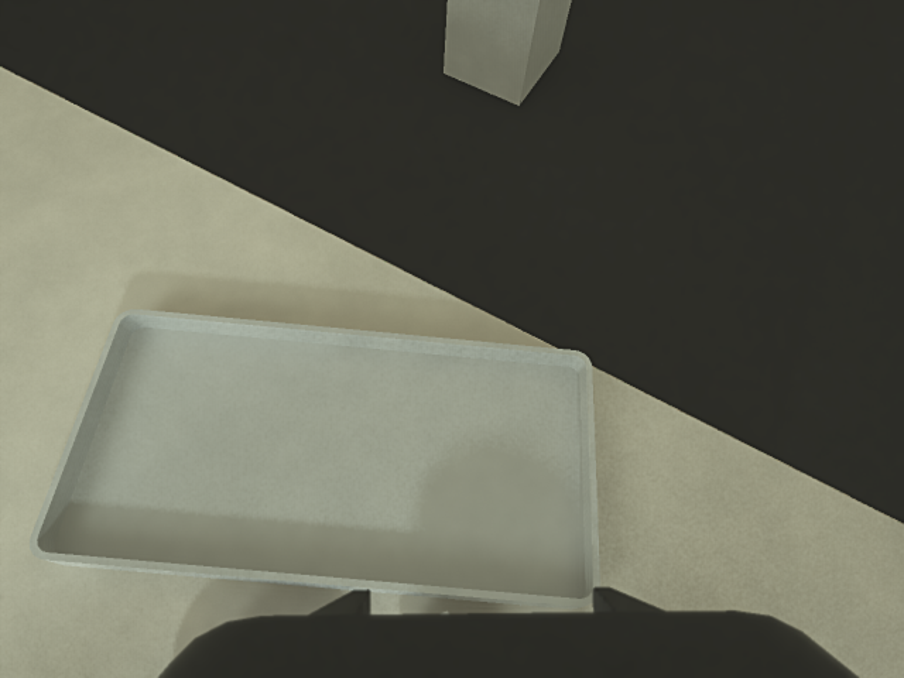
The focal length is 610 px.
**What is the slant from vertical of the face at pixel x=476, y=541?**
About 90°.

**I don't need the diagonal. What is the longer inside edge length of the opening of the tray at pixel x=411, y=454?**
About 0.317 metres.

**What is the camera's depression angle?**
About 62°.

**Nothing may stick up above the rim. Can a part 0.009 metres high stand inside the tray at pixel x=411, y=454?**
Yes.

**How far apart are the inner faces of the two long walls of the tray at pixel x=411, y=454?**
About 0.155 metres.

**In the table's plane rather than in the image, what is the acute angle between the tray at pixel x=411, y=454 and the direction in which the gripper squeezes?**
About 5°.

